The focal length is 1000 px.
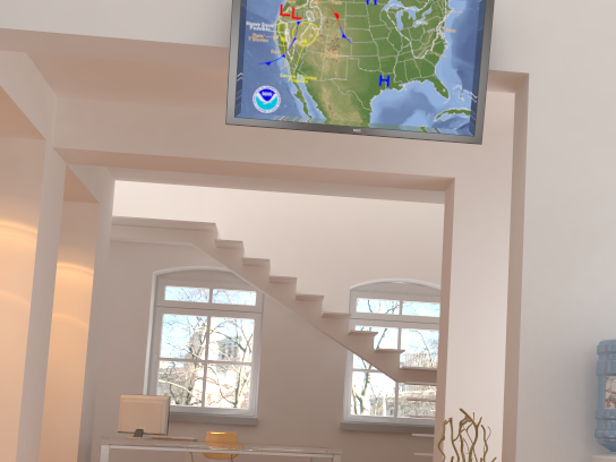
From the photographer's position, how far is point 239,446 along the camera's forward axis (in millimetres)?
9388

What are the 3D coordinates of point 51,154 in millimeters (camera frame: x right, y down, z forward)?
(-1967, -581, 7967)

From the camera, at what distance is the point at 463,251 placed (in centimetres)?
792

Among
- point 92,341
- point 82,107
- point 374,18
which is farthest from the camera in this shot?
point 92,341

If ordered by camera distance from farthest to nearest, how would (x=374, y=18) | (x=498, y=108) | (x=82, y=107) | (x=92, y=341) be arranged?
(x=92, y=341) > (x=82, y=107) > (x=498, y=108) > (x=374, y=18)

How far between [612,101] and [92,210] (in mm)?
5812

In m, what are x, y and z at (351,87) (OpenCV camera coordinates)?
(0.24, -0.77, 5.45)

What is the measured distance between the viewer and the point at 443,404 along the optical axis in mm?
7779

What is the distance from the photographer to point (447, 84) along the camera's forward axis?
5450 millimetres

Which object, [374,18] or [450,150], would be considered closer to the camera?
[374,18]

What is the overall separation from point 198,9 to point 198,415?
711 centimetres

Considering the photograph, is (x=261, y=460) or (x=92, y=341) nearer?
(x=92, y=341)

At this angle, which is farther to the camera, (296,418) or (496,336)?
(296,418)

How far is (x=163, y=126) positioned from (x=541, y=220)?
11.8 feet

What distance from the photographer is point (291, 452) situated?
10.5 m

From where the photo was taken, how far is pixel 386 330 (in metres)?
13.8

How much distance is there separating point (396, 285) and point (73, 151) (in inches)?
205

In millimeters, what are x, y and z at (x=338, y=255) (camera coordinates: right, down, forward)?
(358, 290, 11889)

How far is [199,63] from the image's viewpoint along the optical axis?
232 inches

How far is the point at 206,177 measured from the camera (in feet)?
33.9

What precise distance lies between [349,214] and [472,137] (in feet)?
21.5

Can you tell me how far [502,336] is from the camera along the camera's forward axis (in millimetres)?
7796

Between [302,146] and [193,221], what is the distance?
304 cm
